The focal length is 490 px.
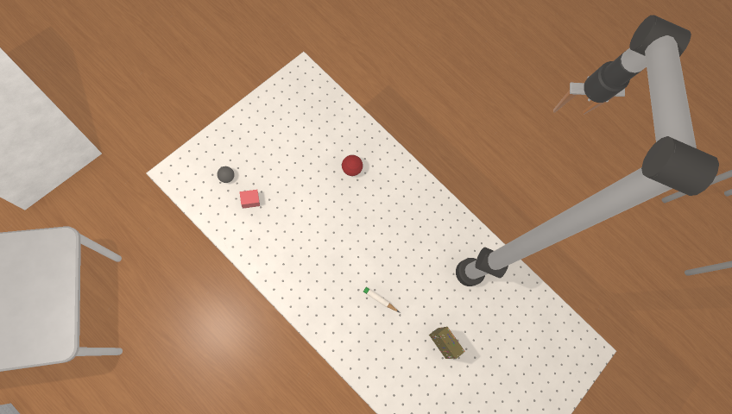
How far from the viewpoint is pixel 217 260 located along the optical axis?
6.948 feet

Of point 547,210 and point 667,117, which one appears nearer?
point 667,117

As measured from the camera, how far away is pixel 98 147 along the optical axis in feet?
7.16

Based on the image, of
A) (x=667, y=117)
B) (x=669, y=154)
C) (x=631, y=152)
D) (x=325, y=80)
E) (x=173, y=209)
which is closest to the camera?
(x=669, y=154)

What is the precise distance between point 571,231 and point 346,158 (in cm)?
63.6

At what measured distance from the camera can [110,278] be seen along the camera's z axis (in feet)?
6.68

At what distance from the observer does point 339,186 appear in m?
1.31

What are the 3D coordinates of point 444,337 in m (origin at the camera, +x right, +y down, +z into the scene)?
(0.184, 0.308, 1.150)

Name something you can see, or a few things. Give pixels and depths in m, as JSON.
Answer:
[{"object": "marker", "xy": [379, 298], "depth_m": 1.223}, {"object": "block", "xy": [249, 198], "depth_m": 1.226}, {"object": "ball", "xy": [352, 165], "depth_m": 1.271}]

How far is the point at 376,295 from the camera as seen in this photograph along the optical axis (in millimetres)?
1225

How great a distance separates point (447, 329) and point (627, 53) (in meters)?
0.69

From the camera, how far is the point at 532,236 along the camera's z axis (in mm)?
913

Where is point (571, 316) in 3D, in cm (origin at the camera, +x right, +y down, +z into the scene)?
(54.8, 29.3, 129.9)

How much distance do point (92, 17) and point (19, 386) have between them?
1675 millimetres

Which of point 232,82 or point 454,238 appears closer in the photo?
point 454,238

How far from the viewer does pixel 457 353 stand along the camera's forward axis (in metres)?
1.15

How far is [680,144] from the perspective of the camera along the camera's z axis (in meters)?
0.58

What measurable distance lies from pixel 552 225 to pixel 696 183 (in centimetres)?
27.8
